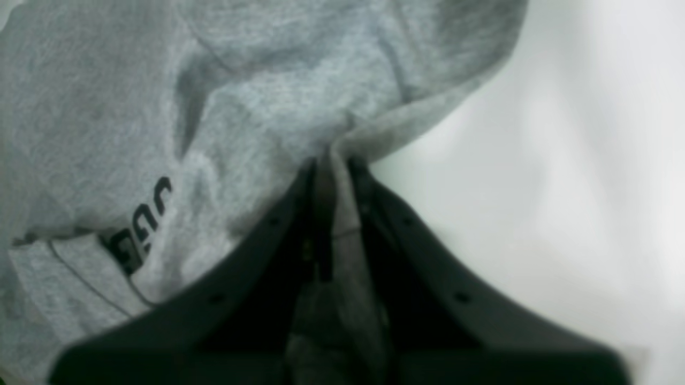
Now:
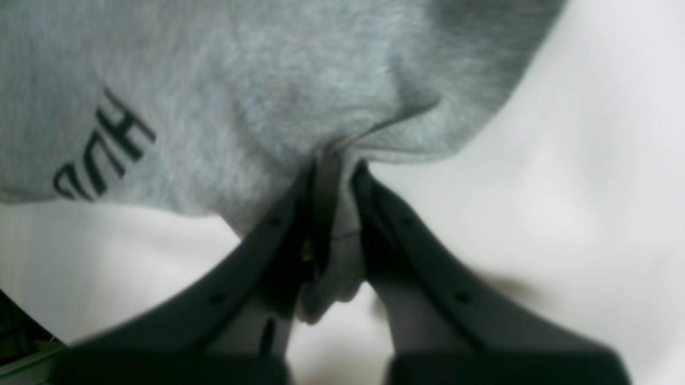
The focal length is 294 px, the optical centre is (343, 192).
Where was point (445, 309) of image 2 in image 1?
on the gripper
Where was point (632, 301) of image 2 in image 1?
out of view
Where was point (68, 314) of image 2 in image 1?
out of view
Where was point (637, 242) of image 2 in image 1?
out of view
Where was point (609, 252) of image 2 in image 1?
out of view
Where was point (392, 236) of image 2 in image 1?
on the gripper
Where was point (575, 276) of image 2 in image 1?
out of view
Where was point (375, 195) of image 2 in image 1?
on the gripper
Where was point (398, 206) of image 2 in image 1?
on the gripper
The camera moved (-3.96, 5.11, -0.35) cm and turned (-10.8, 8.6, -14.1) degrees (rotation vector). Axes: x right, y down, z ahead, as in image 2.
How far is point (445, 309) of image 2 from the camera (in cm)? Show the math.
Same point in image 1: it moves with the camera, so can't triangulate
Estimated depth ~ 5.5 cm
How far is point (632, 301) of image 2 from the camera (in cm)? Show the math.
Same point in image 1: out of view, so can't triangulate
Estimated depth ~ 12.3 cm
